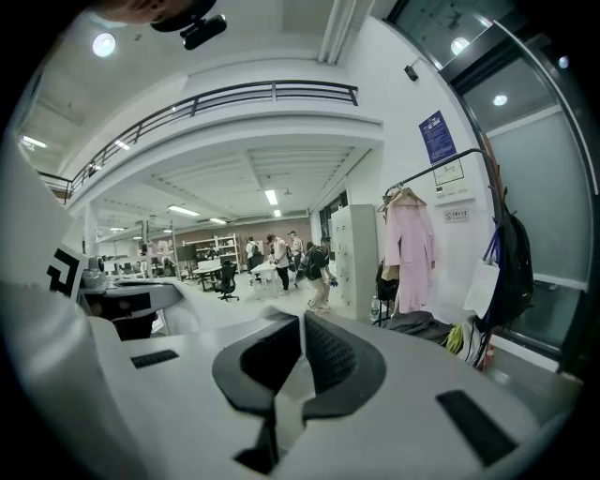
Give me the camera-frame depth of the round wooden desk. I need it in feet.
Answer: This image doesn't seem to have a round wooden desk in it.
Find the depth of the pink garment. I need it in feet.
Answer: It's 3.3ft away.
